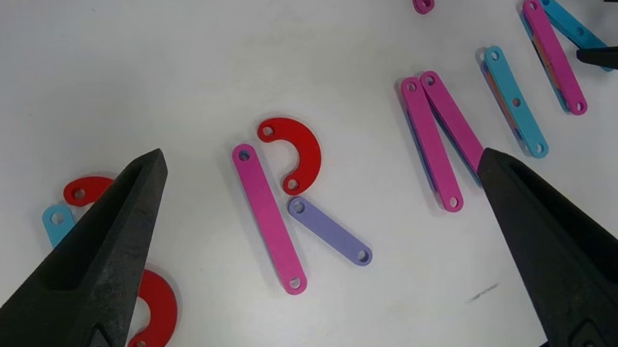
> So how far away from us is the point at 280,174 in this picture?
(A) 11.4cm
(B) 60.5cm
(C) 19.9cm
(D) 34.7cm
D
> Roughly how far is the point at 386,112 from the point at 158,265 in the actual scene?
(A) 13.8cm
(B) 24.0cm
B
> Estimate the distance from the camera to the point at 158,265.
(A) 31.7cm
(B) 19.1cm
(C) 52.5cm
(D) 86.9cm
A
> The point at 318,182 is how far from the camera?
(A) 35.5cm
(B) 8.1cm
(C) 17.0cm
A
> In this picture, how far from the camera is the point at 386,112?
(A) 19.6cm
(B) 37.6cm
B
